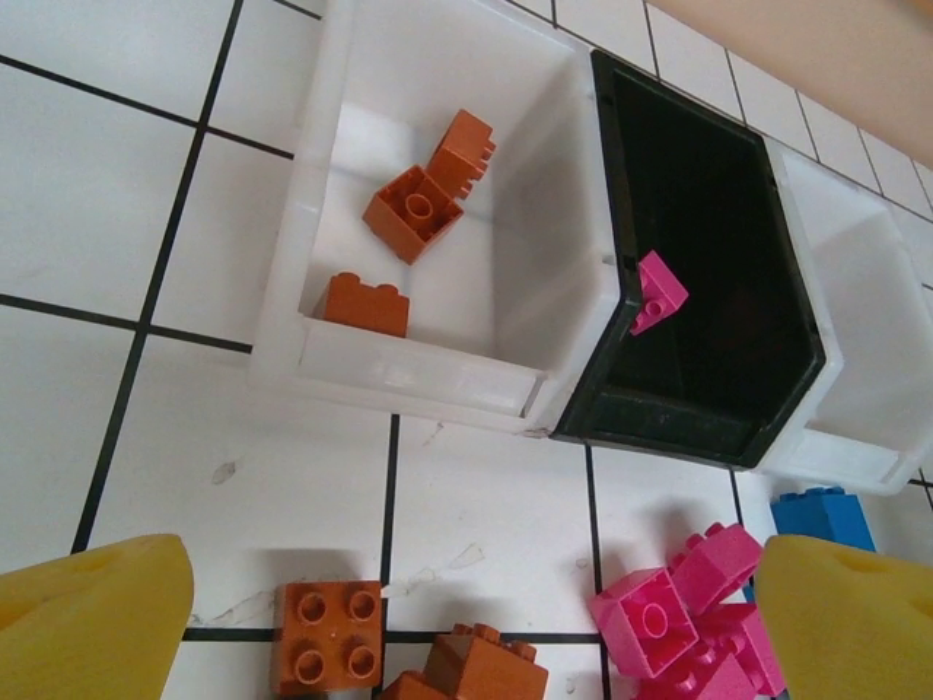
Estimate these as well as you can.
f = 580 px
Query: Suppose the robot wants the magenta brick at 639,613 dead centre in its view. Should it rotate the camera left or right?
Result: Right
Query: Were the photo reflected across its vertical midline, where would the magenta brick at 639,613 end up, right or left?
Result: Left
Query: Which direction, left or right, would you tug the black bin at 704,387 to get it nearer the middle of the image?
Result: Left
Query: From the viewpoint of someone looking back toward the camera, is the black bin at 704,387 on their left or right?
Result: Left
